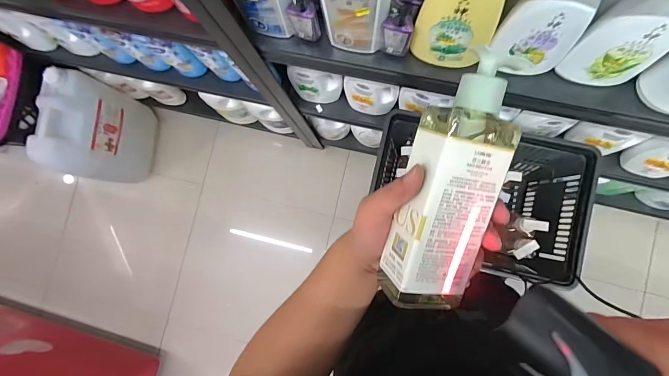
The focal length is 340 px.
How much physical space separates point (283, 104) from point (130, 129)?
2.733ft

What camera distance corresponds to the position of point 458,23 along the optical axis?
0.477 meters

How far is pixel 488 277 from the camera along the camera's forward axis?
2.506ft

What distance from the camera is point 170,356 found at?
1.587 meters

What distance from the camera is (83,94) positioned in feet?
3.934

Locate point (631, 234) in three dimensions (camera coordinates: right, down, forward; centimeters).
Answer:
(118.7, 18.7, 137.5)

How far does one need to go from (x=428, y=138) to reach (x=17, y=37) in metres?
1.345

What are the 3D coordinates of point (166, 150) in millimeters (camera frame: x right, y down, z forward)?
(-753, -168, 1550)

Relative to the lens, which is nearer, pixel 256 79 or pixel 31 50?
pixel 256 79

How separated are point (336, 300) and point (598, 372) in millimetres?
218

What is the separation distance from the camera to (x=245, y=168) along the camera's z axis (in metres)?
1.672

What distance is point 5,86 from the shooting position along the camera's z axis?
3.765 ft

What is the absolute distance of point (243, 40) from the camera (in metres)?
0.625

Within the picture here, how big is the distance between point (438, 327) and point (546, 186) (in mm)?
646

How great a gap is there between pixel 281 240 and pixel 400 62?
142.1 cm

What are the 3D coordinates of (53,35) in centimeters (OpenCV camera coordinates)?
(-79.6, -43.2, 98.2)

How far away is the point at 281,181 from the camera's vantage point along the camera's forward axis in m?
1.759

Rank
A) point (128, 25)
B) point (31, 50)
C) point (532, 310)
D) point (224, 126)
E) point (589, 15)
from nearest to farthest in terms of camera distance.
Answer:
1. point (532, 310)
2. point (589, 15)
3. point (128, 25)
4. point (31, 50)
5. point (224, 126)

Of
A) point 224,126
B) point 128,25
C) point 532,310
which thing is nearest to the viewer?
point 532,310

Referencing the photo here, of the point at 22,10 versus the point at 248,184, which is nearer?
the point at 22,10

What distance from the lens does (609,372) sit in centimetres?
20.4

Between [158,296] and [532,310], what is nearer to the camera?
[532,310]

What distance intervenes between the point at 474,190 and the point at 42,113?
4.789 ft
